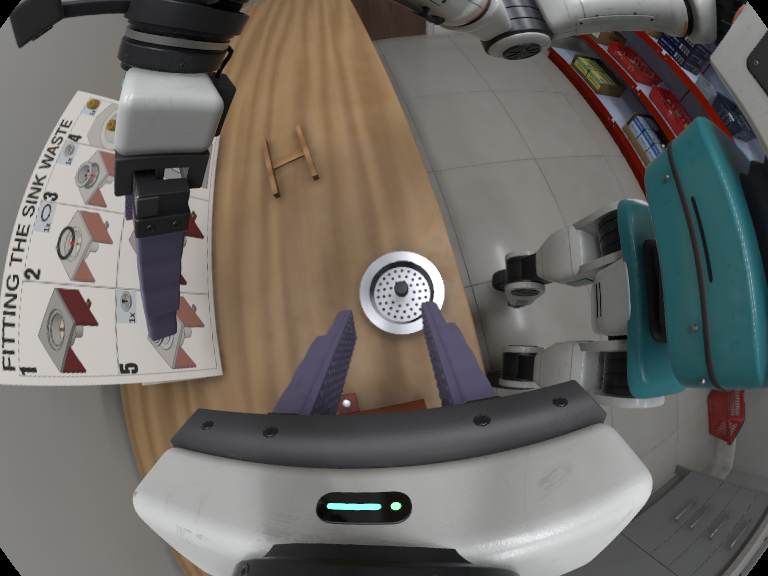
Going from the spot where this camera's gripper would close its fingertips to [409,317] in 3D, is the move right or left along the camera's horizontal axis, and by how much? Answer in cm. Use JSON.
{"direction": "right", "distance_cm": 2.5}

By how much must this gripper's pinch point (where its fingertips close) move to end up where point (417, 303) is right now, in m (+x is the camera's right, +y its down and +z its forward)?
(0.034, -0.007, 0.104)

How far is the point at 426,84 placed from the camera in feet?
4.777

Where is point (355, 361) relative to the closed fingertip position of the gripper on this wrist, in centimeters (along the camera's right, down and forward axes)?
(-3.5, 5.8, 9.9)

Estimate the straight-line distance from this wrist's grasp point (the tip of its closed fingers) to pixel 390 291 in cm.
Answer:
11.2

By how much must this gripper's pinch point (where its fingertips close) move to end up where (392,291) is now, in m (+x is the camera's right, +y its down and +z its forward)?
(0.006, -0.021, 0.109)

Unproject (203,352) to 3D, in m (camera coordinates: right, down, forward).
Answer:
(-0.228, 0.082, 0.296)

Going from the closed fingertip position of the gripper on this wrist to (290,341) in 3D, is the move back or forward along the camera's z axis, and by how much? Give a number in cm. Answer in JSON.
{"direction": "forward", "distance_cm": 11.0}

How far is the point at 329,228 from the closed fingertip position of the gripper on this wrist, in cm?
18.3

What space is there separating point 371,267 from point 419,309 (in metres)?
0.071

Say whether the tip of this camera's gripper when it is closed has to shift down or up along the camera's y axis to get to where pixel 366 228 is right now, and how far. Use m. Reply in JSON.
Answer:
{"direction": "up", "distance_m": 0.098}

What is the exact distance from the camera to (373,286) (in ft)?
1.033

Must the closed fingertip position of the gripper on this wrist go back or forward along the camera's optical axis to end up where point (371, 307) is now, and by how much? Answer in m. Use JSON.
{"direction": "forward", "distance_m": 0.094}

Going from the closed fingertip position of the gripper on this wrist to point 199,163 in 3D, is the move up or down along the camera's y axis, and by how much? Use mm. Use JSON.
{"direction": "up", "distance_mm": 82}

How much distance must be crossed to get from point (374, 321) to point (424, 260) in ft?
0.285

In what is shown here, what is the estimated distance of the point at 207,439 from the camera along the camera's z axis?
63 mm

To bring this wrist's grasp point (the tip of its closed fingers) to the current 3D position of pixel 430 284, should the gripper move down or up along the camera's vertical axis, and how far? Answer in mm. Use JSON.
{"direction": "up", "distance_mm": 28}

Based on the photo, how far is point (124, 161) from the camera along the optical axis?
0.228 ft

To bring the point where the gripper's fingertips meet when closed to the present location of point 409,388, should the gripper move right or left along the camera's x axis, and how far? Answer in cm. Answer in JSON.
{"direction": "right", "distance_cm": 2.5}

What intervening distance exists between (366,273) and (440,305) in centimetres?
8.8
